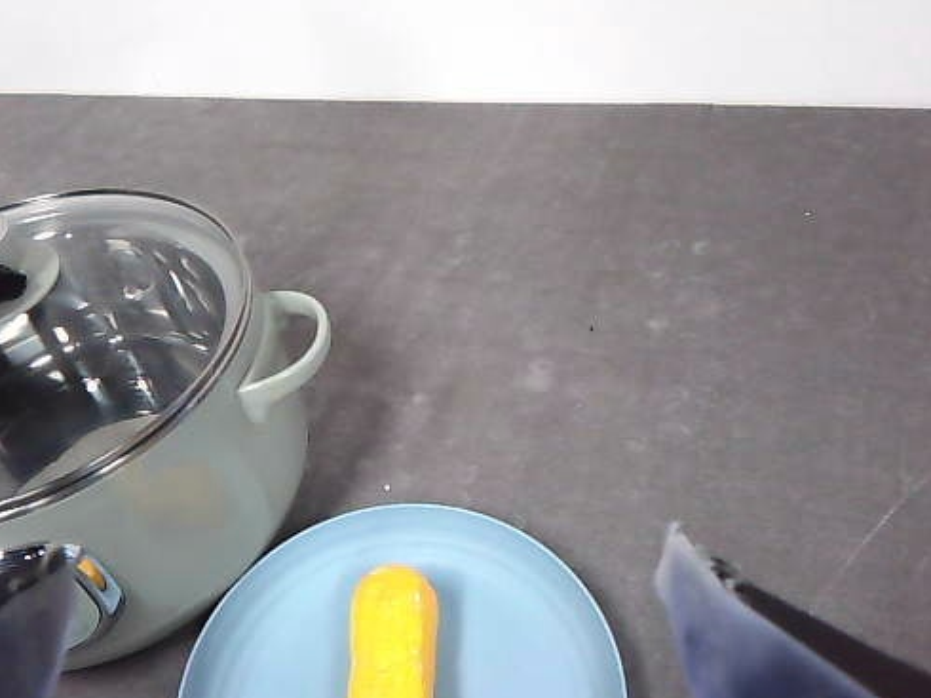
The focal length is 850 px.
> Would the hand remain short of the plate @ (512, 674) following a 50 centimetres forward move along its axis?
No
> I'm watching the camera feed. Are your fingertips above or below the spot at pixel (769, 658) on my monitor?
Above
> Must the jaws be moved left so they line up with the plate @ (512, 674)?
No
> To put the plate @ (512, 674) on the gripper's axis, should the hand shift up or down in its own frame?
Down
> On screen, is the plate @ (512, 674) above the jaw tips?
No
